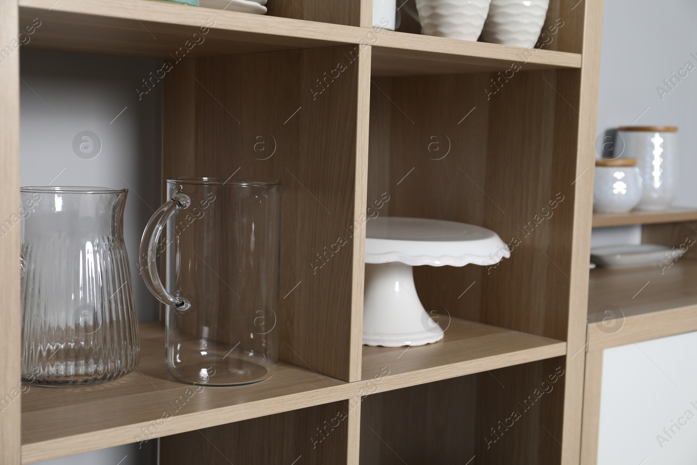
What is the longest measurement of the ceramic canister with wooden lid at (653, 161)? Give it in m. Digits only. Answer: 0.163
What is the longest measurement of the ribbed glass vase at (76, 286)? Give it in m. Digits only. Answer: 0.204
What is the longest measurement of the clear glass pitcher at (218, 278)? Give it in m. Digits only. Answer: 0.217
What is the longest measurement of the vertical wooden divider at (311, 168)? Give it in m. Digits only. Answer: 0.366
Would the clear glass pitcher at (218, 278) make it through a 0.3 m-wide passage? Answer: Yes
Determine whether the white ceramic cake stand at (398, 276) is wider than 0.4 m. Answer: No
Does the ribbed glass vase at (76, 286) surpass 0.2 m in width? Answer: No
